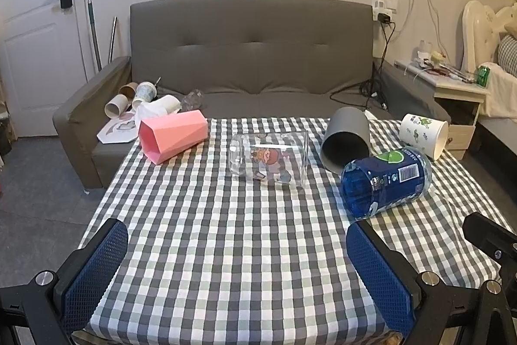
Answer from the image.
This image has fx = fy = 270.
To shift a digital zoom from framing the white printed cup at x=424, y=131 to framing the pink faceted cup at x=173, y=135, which horizontal direction must the view pan in the image, right or left?
left

Would moving the blue labelled plastic cup at x=387, y=181 a bit to the left, as the camera sees it, bring it sideways closer to the pink faceted cup at x=173, y=135?
yes

Which side of the white printed cup at x=424, y=131 would you tap to send it away from the middle of the picture, left or right?
left

